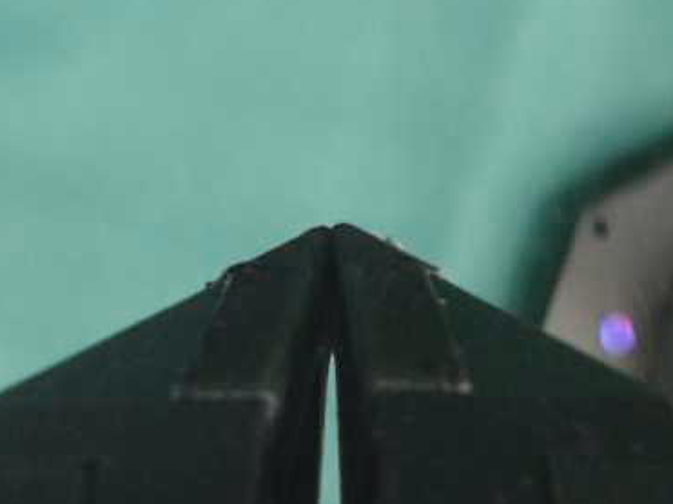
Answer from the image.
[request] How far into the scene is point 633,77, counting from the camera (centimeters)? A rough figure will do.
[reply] That's 37 centimeters.
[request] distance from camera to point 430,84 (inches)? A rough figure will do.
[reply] Roughly 15 inches from the viewpoint.
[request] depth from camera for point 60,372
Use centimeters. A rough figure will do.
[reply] It's 10 centimeters away.
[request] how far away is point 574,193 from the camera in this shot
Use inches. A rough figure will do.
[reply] I'd estimate 15 inches.
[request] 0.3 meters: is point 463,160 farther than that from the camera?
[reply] yes
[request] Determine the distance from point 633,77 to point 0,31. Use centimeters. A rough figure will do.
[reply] approx 20 centimeters
